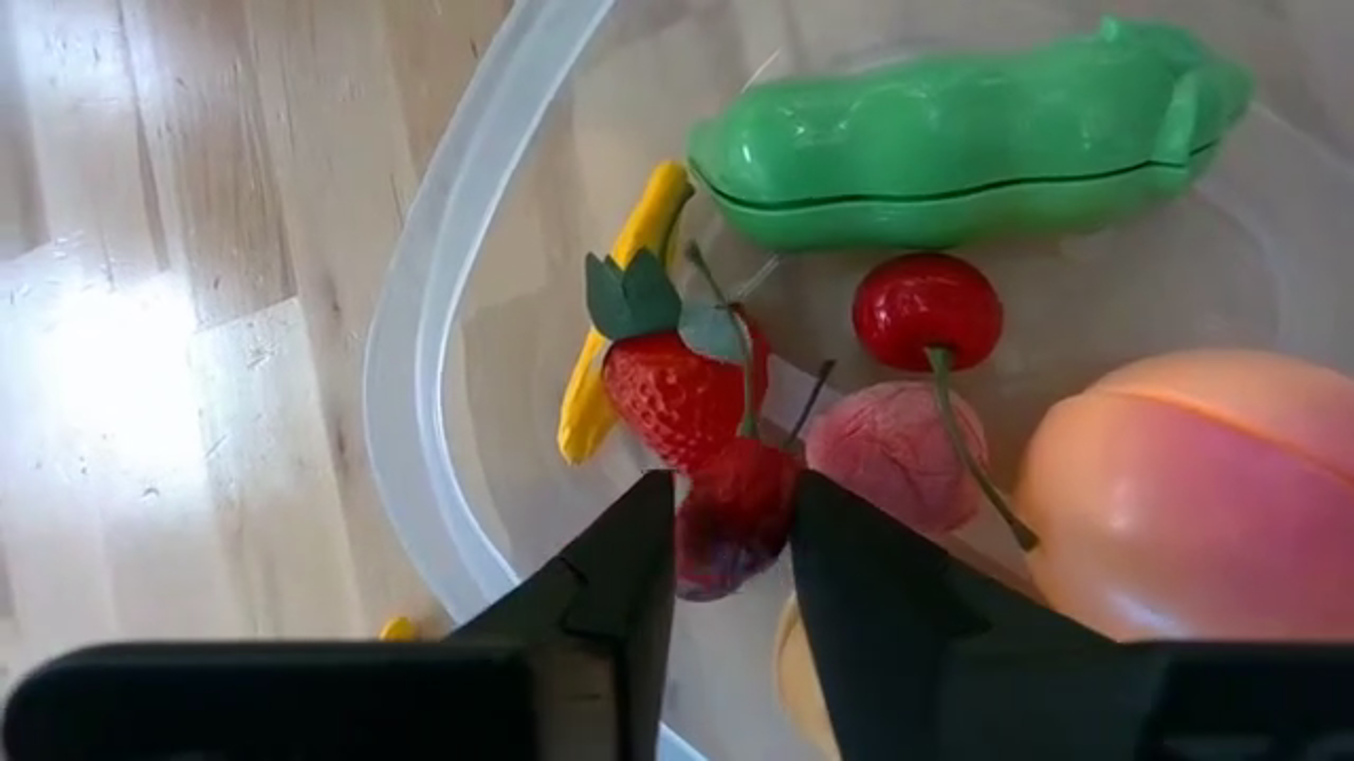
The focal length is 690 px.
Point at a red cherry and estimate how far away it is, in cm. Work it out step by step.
Pixel: (927, 305)
Edges: (853, 312), (1001, 312)
Size in the image = 1001 − 853 = 148 px
Real size ≈ 2.4 cm
Depth = focal length × real size / size in the image = 690 × 2.4 / 148 = 11.2 cm
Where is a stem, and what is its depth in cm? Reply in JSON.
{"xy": [938, 356], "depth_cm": 11.3}
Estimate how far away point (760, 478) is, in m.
0.103
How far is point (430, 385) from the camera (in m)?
0.171
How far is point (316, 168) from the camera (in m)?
0.180
